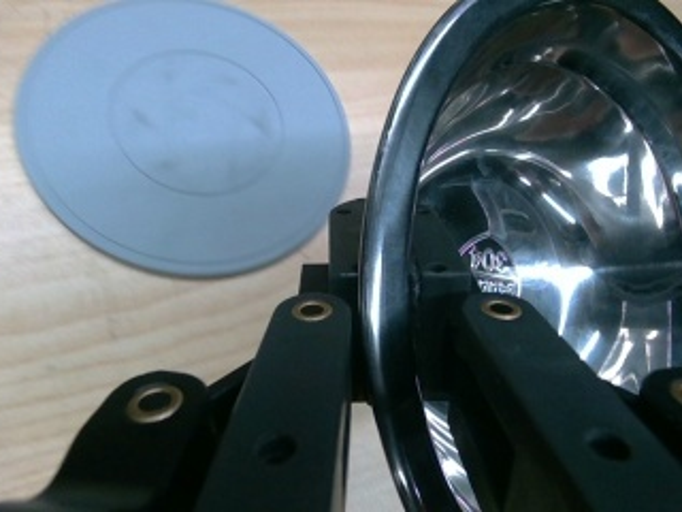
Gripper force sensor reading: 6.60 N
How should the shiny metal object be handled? Keep a steady grip on its rim and move it slowly, since smooth metal can slip.
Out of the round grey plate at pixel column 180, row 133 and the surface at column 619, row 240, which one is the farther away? The round grey plate at pixel column 180, row 133
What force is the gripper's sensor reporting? The gripper's force sensor is reporting 6.60 N.
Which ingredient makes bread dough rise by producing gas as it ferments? Yeast
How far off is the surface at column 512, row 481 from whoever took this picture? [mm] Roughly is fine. 60 mm
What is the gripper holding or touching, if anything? It is holding the rim of a shiny metal bowl between its fingers.
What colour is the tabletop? Light wood brown
